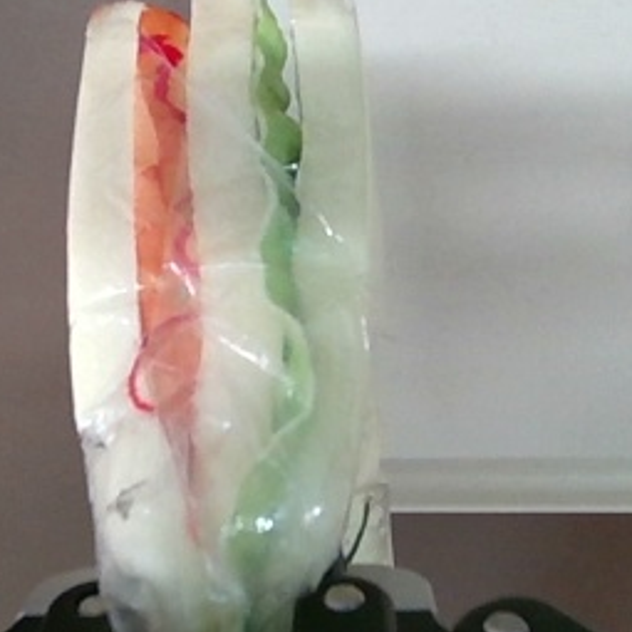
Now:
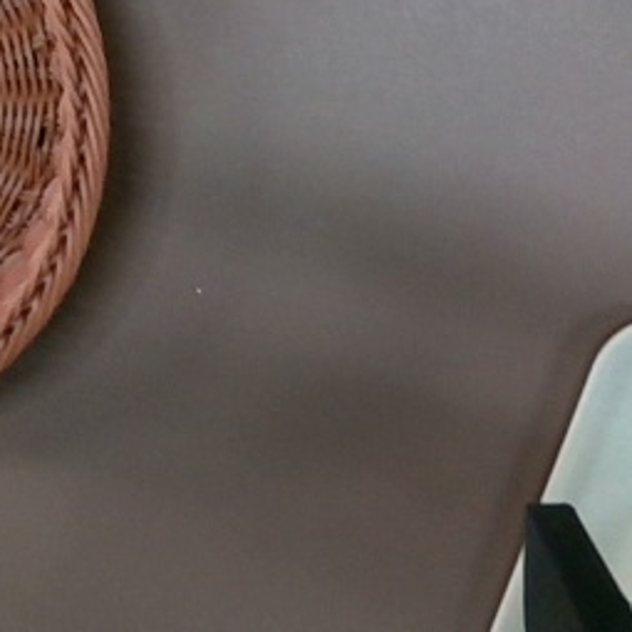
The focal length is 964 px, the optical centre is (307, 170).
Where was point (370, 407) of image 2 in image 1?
out of view
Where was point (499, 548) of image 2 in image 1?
hidden
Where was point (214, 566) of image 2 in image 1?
out of view
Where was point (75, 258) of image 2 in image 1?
out of view
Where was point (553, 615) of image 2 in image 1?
on the gripper
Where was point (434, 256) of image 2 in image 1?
out of view
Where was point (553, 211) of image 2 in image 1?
out of view
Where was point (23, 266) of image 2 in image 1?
out of view
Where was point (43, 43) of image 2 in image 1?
out of view
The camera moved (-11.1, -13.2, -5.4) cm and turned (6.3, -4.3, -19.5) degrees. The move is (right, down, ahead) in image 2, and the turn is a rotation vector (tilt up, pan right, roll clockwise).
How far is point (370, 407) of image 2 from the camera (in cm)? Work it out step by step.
In image 1: out of view, so can't triangulate
Depth by eye ≈ 43.1 cm
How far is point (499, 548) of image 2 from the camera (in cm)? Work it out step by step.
In image 1: hidden, so can't triangulate
Depth by eye ≈ 42.9 cm
